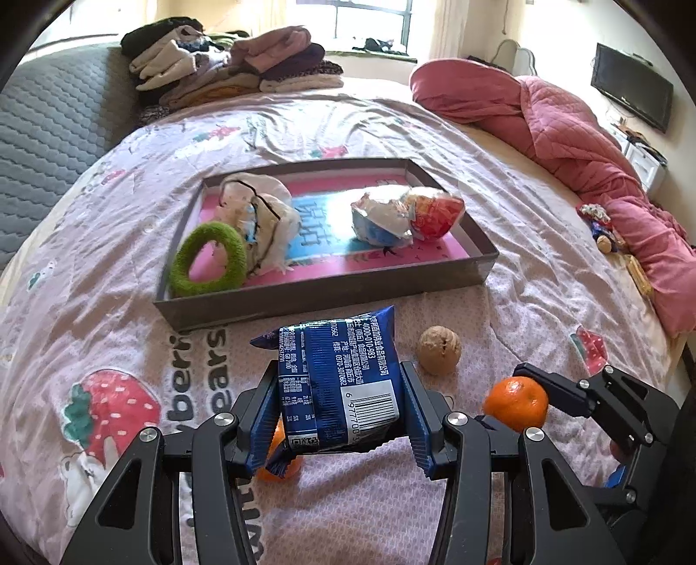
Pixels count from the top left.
[request] From the viewpoint of this shot, is the spot at pixel 222,417 under 4.1 cm away?
[reply] No.
[request] Depth of the spot at pixel 261,166 from the viewer? Tell me briefly.
[reply] The camera is 32.2 cm from the spot at pixel 261,166.
[request] Which sits closer to the camera, the spot at pixel 480,141 or the spot at pixel 441,199, in this frame? Tell me briefly.
[reply] The spot at pixel 441,199 is closer.
[request] What's the distance to the spot at pixel 514,463 from the camera position? Tell me briefly.
[reply] I'd say 6.1 cm.
[request] Find the depth of the spot at pixel 436,430. Tell me briefly.
[reply] Approximately 7.3 cm.
[request] What depth does the camera see the spot at pixel 416,268 at? Tell me briefly.
[reply] Roughly 20.3 cm.
[request] Could you tell me how far apart the spot at pixel 436,430 and the spot at pixel 222,417 really are? Tell me briefly.
[reply] Best guess: 7.0 cm.
